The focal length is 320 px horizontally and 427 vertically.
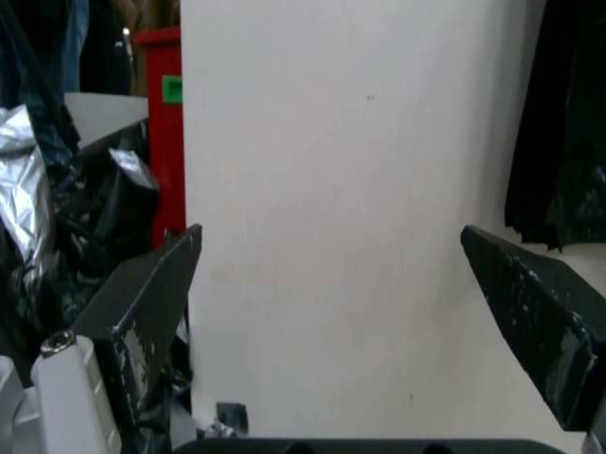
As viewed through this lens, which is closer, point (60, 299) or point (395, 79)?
point (395, 79)

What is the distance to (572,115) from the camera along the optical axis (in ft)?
1.03

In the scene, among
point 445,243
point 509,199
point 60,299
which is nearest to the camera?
point 509,199

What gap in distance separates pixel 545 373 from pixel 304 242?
1.276ft

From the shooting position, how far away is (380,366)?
0.47m

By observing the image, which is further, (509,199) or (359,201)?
(359,201)

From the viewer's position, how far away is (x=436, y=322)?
0.44 m

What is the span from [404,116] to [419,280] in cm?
17.0

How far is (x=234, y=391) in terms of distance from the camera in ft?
1.77

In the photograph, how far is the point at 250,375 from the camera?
1.732ft

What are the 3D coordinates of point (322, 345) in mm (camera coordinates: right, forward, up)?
(31, 489, -139)

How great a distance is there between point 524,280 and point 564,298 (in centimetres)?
1.1

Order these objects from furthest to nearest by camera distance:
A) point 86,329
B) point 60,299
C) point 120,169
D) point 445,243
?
1. point 120,169
2. point 60,299
3. point 445,243
4. point 86,329

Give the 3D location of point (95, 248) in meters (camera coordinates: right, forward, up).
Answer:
(-0.383, 0.577, -0.030)

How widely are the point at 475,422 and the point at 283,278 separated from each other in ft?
1.06

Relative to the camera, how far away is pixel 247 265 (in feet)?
1.62

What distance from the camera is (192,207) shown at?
500 mm

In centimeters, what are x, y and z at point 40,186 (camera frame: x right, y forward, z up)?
(-35.0, 41.6, 4.1)

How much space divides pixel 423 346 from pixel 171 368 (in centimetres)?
40.2

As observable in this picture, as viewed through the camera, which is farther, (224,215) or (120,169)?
(120,169)

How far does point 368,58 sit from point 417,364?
331 mm

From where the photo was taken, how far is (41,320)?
1.315 ft

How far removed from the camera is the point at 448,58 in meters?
0.39
